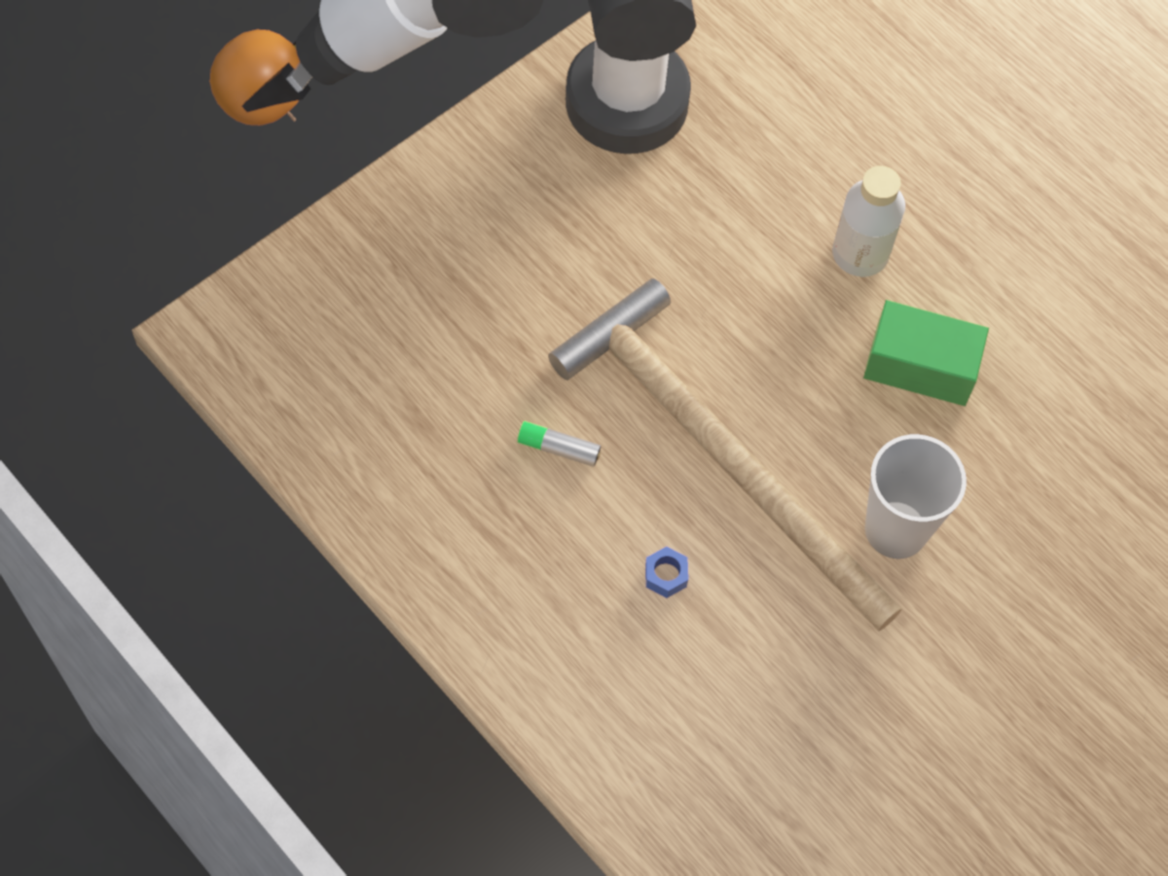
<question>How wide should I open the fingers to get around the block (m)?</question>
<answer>0.09 meters</answer>
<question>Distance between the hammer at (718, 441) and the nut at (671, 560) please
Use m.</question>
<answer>0.10 meters</answer>
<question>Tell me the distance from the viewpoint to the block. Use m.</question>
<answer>1.64 meters</answer>
